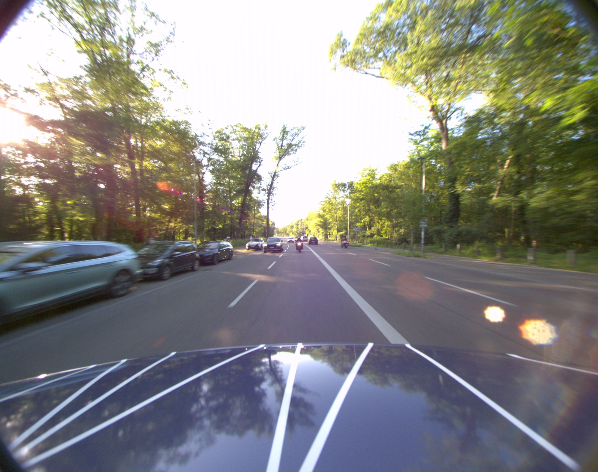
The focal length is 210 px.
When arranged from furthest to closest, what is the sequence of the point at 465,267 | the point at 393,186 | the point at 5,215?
1. the point at 393,186
2. the point at 465,267
3. the point at 5,215

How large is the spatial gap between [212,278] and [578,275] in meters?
15.3

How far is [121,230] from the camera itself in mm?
21702

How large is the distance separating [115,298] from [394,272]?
32.1 ft

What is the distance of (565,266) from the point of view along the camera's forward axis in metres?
9.61

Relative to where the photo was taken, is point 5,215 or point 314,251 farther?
point 314,251

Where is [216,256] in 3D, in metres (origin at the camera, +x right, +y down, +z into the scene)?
(-5.30, 1.14, 13.40)

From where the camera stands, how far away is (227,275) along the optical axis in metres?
9.79

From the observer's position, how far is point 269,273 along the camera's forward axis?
9899 mm

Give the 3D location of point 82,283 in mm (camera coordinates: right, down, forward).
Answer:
(-5018, 1033, 4834)

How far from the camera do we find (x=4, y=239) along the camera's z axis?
7.93 meters

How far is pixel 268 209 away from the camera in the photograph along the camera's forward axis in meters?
43.8

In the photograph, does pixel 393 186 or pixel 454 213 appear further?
pixel 393 186

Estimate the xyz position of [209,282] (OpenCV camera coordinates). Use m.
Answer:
(-3.63, 1.75, 8.36)

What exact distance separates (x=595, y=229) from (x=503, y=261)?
5.34m

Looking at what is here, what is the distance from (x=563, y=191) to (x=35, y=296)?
22.4 metres

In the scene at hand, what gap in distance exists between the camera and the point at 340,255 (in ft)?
57.8

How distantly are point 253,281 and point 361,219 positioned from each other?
4606 centimetres

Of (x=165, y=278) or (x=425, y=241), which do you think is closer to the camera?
(x=165, y=278)

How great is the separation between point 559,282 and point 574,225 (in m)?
12.3

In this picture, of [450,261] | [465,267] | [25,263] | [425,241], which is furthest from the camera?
[425,241]

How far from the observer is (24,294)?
3831mm

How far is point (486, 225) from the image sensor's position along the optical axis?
64.5 ft
